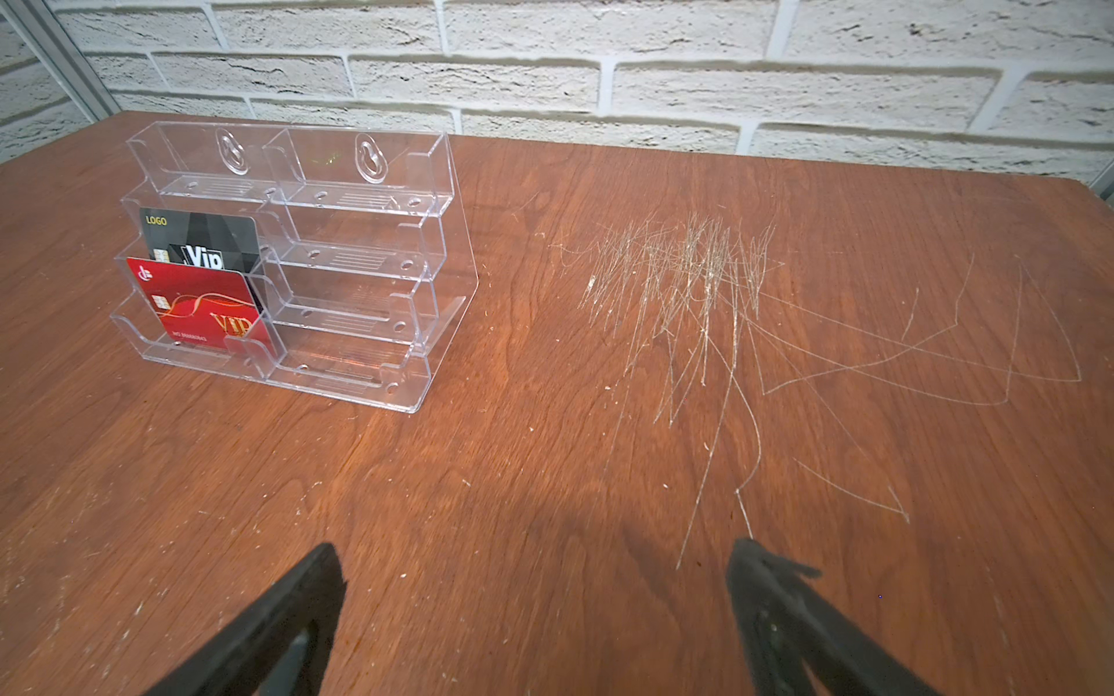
the black card seen at (203, 240) width (cm): 3.0
